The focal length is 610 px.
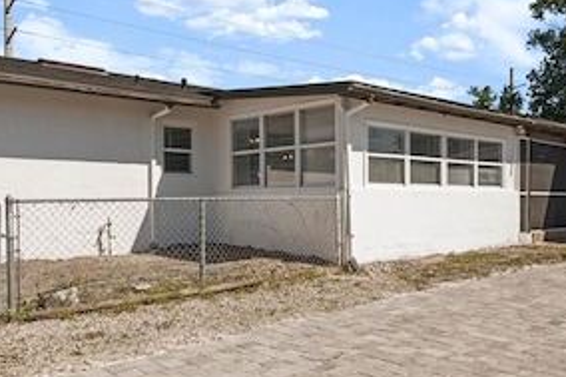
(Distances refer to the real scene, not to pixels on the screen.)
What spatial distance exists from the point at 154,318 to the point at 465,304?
11.0ft

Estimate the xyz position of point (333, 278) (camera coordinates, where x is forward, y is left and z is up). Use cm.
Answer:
(893, -79, -132)

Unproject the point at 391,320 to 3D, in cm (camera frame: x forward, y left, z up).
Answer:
(611, -113, -135)

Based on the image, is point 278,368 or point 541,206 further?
point 541,206

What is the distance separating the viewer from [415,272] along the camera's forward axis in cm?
934

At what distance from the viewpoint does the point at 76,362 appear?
516cm

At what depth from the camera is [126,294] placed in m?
7.70

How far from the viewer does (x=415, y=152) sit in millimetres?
11109

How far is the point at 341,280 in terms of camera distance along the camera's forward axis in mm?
8753

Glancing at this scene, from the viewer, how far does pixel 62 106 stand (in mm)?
10924

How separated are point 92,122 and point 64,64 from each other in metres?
1.40

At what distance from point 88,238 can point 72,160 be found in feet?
4.34

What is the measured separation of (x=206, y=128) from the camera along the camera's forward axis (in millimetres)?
12520

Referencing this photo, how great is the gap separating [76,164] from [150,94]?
167cm

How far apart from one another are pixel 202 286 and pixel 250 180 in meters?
4.13

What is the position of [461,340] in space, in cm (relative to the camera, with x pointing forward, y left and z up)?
(518, -159, -135)

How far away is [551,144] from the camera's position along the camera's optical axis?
14.1 m

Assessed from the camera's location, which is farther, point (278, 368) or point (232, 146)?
point (232, 146)

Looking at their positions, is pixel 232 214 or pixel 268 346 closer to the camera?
pixel 268 346

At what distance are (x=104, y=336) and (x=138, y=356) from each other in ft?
2.72

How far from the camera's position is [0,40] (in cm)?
2194
